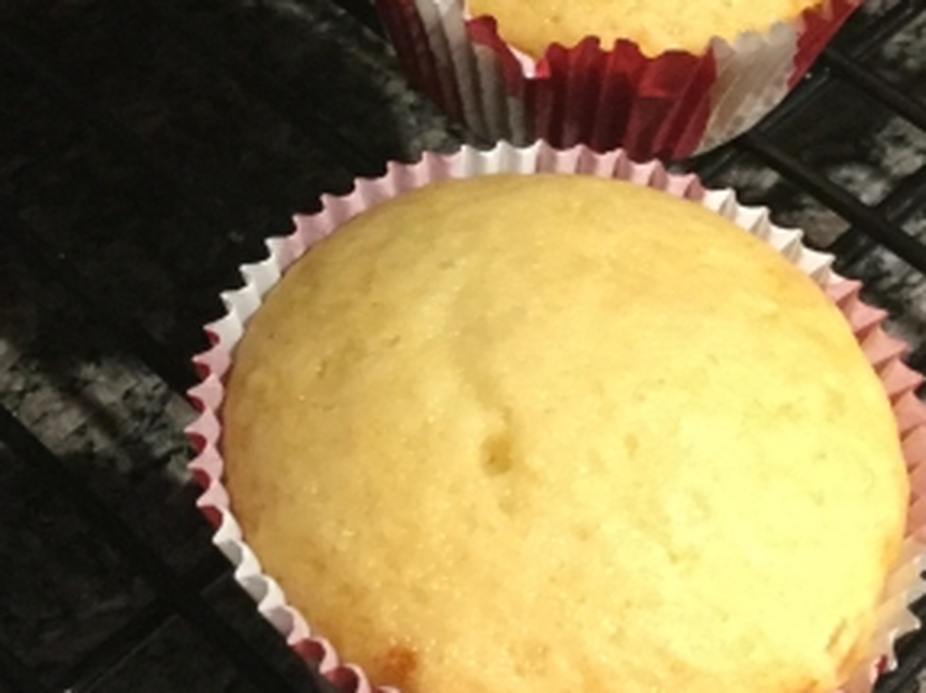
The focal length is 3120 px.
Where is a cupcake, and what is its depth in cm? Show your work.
Position in the image: (566, 475)
Endpoints: (211, 346), (914, 597)
Size in the image = sqrt((914 - 211)**2 + (597 - 346)**2) = 746 px
True size ~ 6.9 cm
Distance from the camera = focal length * true size / size in the image = 3120 * 6.9 / 746 = 28.9 cm
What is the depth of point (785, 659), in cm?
28.2
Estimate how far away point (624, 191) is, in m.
0.310
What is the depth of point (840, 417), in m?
0.294
